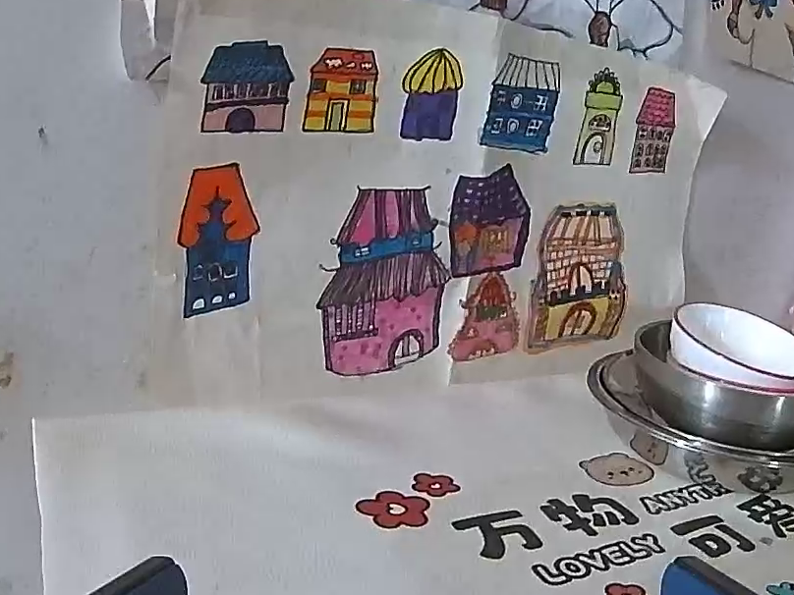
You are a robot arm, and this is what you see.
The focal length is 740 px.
- camera proximity the house drawing at x=379, y=301 vs the steel bowl at x=697, y=404: steel bowl
- length (the house drawing at x=379, y=301) (mm): 110
- viewer distance to the red-rimmed white bowl at x=778, y=359 (mm): 375
